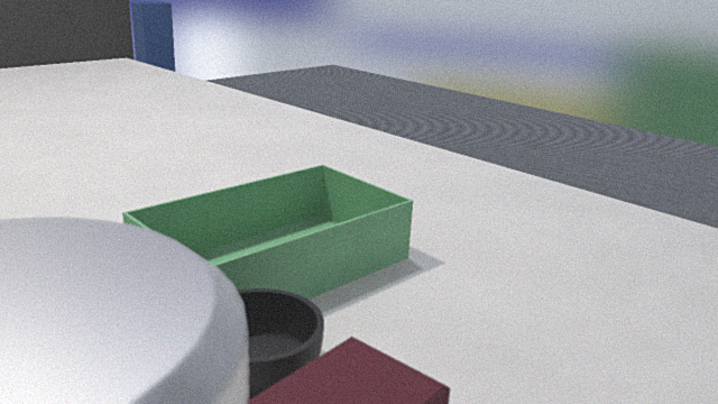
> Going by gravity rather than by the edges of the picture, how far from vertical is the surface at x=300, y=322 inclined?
10 deg
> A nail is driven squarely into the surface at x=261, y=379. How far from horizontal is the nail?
7 deg
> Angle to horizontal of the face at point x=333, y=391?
0 deg
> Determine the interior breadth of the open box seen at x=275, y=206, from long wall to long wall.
7.5 cm
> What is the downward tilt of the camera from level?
22 deg
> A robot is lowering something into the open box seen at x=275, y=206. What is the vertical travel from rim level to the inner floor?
3.5 cm
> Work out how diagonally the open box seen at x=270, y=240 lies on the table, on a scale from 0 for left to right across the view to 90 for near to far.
43 deg
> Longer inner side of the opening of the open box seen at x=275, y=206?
13.0 cm
